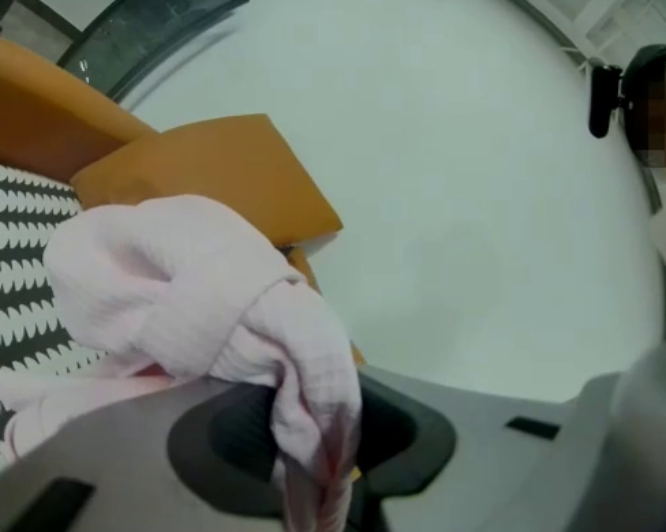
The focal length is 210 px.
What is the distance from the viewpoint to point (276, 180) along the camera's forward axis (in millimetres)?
388

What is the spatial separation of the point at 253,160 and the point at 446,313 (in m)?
0.61

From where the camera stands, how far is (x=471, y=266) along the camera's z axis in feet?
1.73

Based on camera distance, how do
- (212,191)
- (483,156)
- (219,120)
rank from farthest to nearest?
(483,156) → (219,120) → (212,191)

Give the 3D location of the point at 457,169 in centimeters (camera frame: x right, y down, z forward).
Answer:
(36.5, -27.4, 52.2)

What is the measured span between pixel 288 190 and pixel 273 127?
19.5 cm

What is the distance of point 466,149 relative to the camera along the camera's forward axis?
1.703ft

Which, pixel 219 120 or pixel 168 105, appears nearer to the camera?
pixel 219 120

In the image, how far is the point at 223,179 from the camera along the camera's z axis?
318 millimetres

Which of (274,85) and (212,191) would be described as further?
(274,85)

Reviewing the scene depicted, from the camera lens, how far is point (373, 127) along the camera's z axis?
1.735ft

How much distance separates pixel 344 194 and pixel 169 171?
0.41 meters

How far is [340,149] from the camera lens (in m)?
0.53

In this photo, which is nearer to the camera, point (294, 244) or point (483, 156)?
point (294, 244)

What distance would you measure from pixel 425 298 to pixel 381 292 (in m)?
0.12

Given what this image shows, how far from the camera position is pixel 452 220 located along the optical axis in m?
0.53

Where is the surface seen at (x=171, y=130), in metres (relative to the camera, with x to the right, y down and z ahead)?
(-0.302, -0.262, 0.278)

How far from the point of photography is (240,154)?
0.35m

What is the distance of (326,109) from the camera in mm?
532

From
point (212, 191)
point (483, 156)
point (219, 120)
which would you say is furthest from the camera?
point (483, 156)

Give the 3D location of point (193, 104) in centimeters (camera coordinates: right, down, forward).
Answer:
(-50.8, -61.1, 54.3)

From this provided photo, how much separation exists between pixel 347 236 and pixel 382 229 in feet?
0.31

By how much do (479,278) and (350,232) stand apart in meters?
0.39
